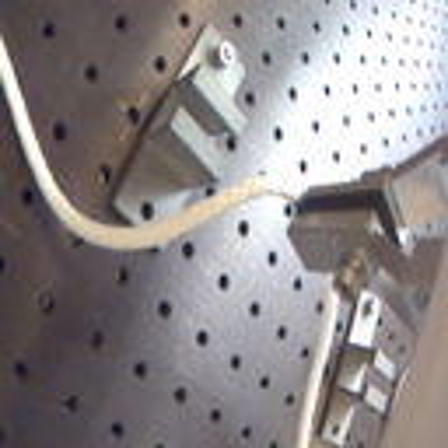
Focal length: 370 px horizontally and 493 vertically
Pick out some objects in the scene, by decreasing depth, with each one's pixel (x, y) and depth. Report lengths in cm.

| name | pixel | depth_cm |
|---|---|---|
| gray metal bracket | [351, 390] | 22.5 |
| gray metal bracket | [180, 152] | 15.0 |

